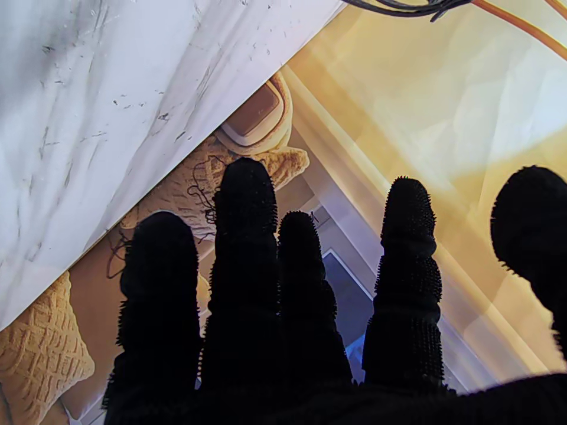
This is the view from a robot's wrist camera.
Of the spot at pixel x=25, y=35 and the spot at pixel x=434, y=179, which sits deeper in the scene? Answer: the spot at pixel x=434, y=179
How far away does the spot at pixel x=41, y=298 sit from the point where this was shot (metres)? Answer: around 0.59 metres
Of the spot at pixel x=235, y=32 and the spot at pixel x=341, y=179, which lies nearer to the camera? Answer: the spot at pixel x=235, y=32
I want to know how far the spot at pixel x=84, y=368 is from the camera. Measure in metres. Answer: around 0.55 metres
